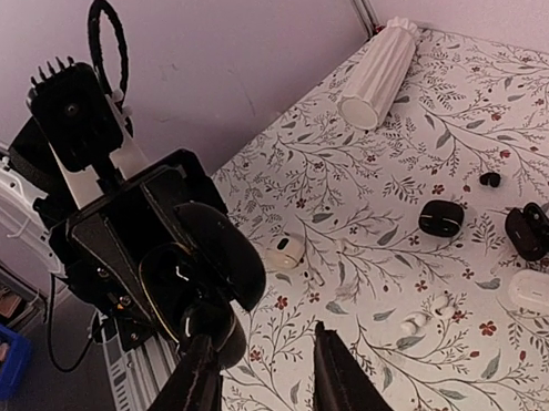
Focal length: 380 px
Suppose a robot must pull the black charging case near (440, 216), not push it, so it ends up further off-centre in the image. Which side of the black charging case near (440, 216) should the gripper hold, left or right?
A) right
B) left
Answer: A
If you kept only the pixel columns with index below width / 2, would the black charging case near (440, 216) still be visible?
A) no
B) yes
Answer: A
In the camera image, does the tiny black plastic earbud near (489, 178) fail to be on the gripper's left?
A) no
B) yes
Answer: B
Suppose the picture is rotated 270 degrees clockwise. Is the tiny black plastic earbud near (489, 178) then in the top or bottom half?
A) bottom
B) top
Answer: B
